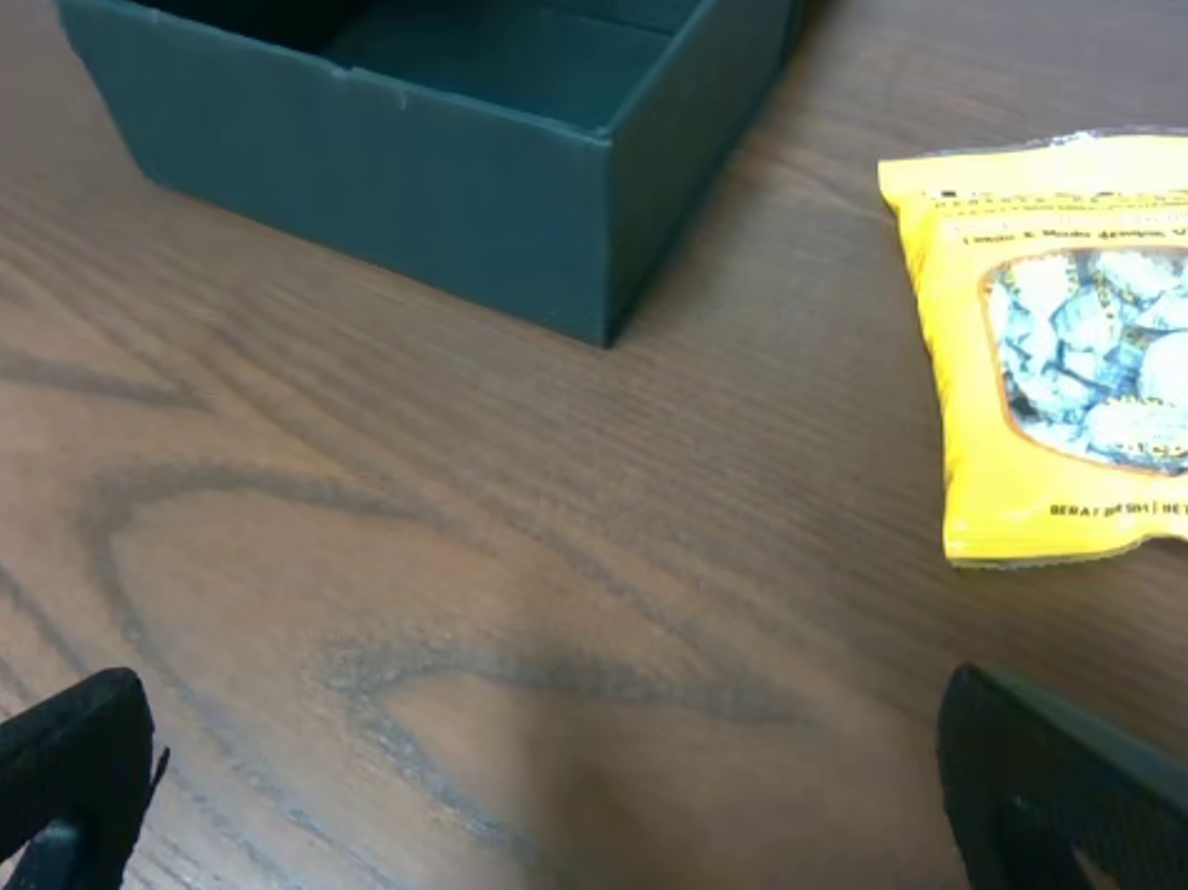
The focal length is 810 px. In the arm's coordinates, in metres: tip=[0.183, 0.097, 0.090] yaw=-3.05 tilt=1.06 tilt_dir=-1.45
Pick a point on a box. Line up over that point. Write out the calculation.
Box: at (481, 136)
Where the gripper would land: (561, 869)
Error right in the picture: about -0.017 m
Error up in the picture: about 0.158 m
Picture right, in the arm's axes = (cos(yaw), sin(yaw)) = (cos(-3.05), sin(-3.05)) = (-0.996, -0.091)
Picture up, in the arm's axes = (-sin(yaw), cos(yaw)) = (0.091, -0.996)
Move = error right * picture right + error up * picture up = -0.017 * (-0.996, -0.091) + 0.158 * (0.091, -0.996) = (0.031, -0.156) m
Goal = tip + move = (0.183, 0.097) + (0.031, -0.156) = (0.214, -0.059) m
Distance to move = sqrt(0.031^2 + (-0.156)^2) = 0.159 m
Lined up already (within 0.02 m)? 0.159 >= 0.02, so no
